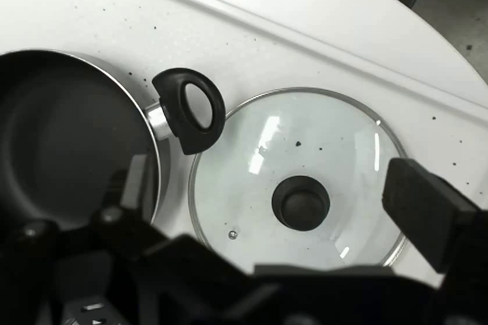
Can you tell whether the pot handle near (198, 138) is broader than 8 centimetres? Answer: No
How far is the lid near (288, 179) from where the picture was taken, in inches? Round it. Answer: 18 inches
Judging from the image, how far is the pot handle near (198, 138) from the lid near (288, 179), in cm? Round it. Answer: 13 centimetres
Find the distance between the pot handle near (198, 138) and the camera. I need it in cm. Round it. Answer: 39 centimetres
